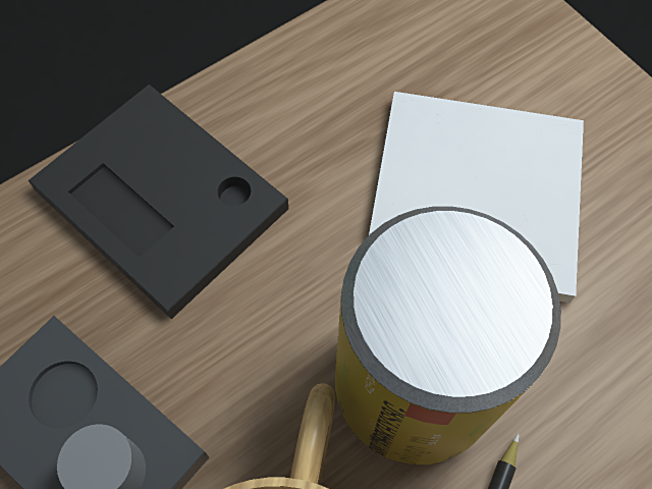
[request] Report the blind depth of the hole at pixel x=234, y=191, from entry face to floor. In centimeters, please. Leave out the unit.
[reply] 0.9
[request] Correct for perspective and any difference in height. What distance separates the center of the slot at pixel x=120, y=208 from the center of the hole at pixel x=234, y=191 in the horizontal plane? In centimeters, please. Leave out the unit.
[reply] 5.7
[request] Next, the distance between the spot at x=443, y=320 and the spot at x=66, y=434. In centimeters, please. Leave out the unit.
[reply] 17.8
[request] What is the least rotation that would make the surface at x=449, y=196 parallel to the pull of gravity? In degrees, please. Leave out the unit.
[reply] 90
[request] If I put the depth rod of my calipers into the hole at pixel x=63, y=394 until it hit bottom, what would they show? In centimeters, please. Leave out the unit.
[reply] 0.4
